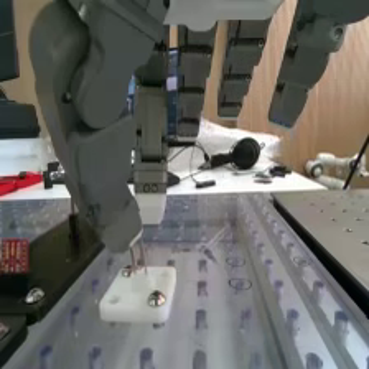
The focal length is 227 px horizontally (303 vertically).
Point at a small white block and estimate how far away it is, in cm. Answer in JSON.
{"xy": [137, 295], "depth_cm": 13.1}
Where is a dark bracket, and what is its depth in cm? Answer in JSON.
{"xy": [53, 267], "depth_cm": 16.6}
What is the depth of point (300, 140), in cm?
248.4
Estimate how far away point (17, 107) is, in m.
1.178
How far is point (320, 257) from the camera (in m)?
0.191
